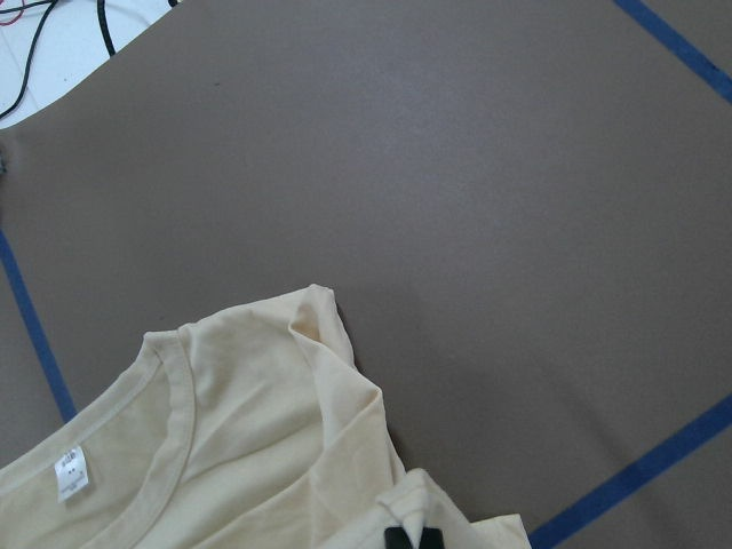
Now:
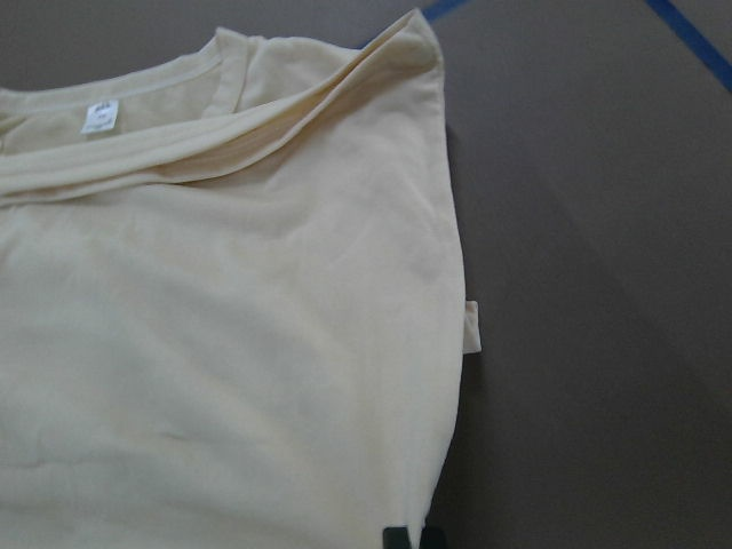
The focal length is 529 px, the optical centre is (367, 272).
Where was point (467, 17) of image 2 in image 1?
out of view
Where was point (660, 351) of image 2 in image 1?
out of view
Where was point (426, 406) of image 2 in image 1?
out of view
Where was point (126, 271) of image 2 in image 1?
out of view
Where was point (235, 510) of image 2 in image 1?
out of view
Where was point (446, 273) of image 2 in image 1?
out of view
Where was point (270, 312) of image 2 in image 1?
out of view
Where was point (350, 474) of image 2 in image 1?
out of view
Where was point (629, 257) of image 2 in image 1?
out of view
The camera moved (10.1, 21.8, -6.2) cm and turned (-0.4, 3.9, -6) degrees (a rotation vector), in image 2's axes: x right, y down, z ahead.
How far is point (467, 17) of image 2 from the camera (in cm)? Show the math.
Same point in image 1: out of view, so can't triangulate
Estimated depth ~ 30.1 cm
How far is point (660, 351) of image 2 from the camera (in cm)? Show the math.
Same point in image 1: out of view, so can't triangulate
Estimated depth ~ 23.7 cm
